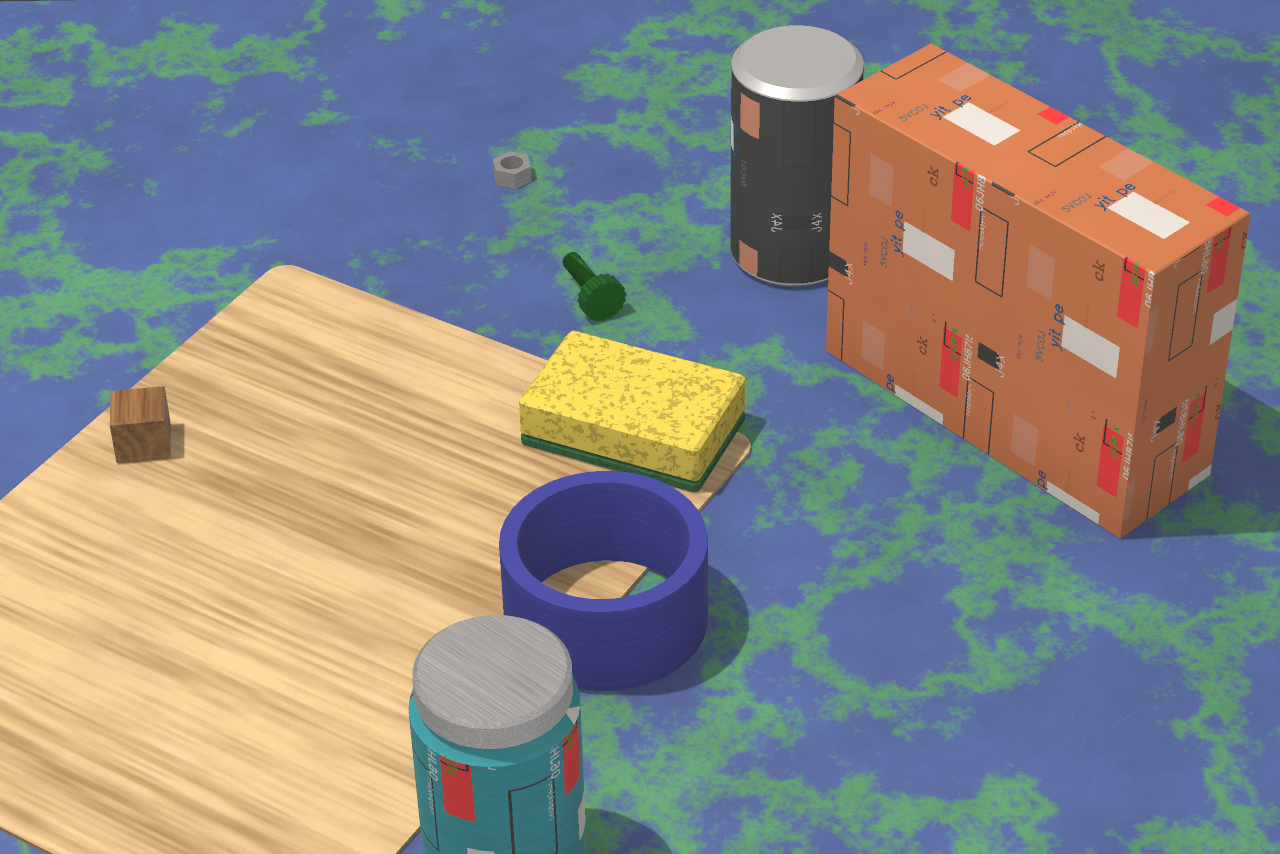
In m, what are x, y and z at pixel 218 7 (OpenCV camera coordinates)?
(-0.252, -0.251, 1.658)

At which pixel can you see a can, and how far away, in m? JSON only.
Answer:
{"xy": [786, 150], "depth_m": 1.380}

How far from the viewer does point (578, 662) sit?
3.953 feet

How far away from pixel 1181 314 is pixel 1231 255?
0.036 m

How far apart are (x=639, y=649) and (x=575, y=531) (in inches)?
3.30

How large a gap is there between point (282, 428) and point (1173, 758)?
1.508 feet

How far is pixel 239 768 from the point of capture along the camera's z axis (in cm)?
118.3

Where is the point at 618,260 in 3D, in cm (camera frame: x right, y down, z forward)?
(-1.1, -8.8, 145.9)

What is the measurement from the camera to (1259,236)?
146.6cm

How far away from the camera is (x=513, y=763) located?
1058 millimetres

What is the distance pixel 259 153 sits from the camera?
5.052 ft

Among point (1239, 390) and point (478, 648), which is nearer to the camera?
point (478, 648)

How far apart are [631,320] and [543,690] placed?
393 millimetres

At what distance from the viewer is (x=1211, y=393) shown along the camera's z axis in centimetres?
127.9

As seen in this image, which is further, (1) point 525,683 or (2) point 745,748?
(2) point 745,748

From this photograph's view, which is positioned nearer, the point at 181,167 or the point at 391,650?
the point at 391,650

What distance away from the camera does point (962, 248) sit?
50.30 inches

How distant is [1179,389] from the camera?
4.118 ft
